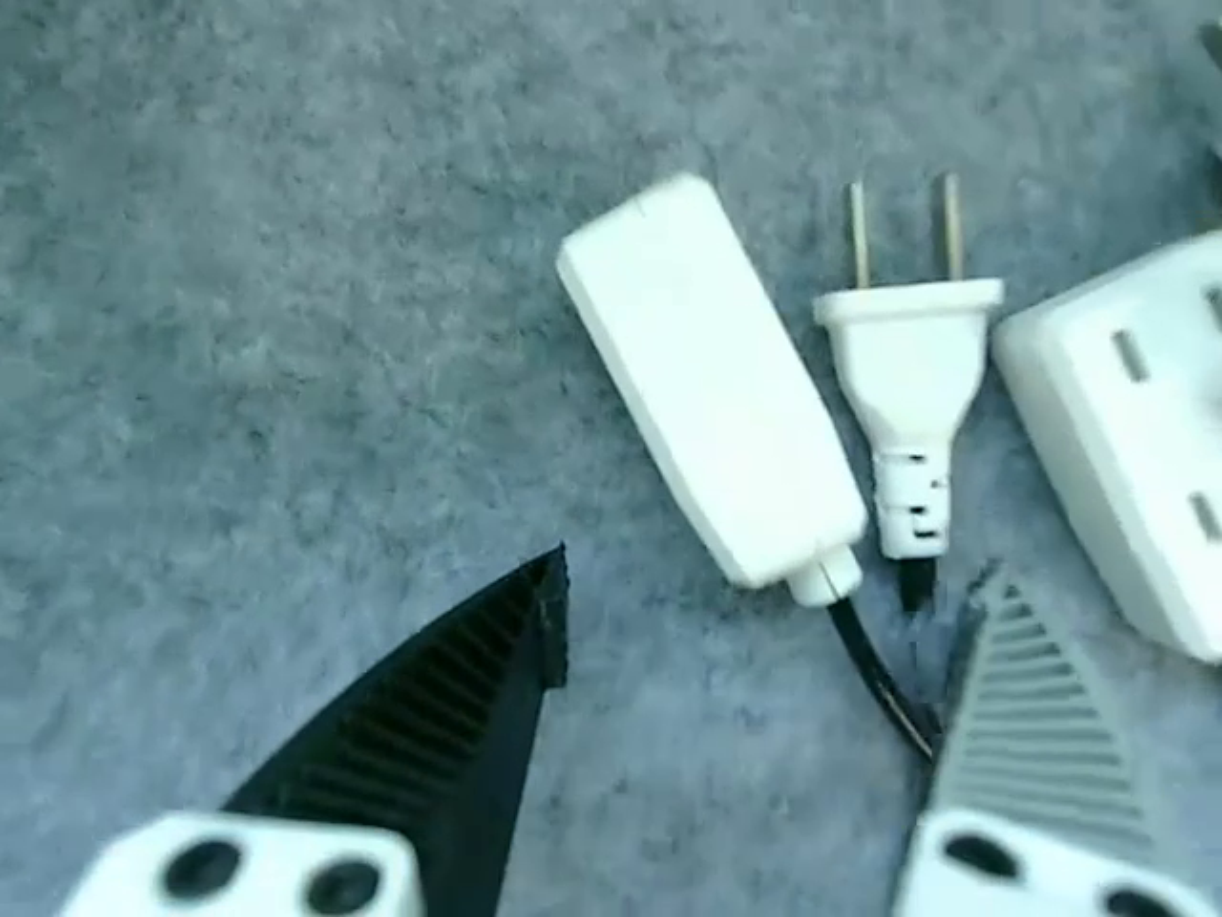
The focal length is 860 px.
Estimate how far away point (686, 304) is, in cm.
11.5
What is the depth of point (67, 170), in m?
0.140
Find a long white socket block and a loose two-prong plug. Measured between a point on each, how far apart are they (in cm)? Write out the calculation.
Long white socket block: pixel (718, 390), depth ≈ 11.5 cm
Loose two-prong plug: pixel (907, 363), depth ≈ 11.7 cm
Offset in the image plane ≈ 2.6 cm
Depth offset = 11.7 - 11.5 = 0.2 cm
Straight-line distance = sqrt(offset in the image plane^2 + depth offset^2) = sqrt(2.6^2 + 0.2^2) = 2.6 cm
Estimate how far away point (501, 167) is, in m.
0.132
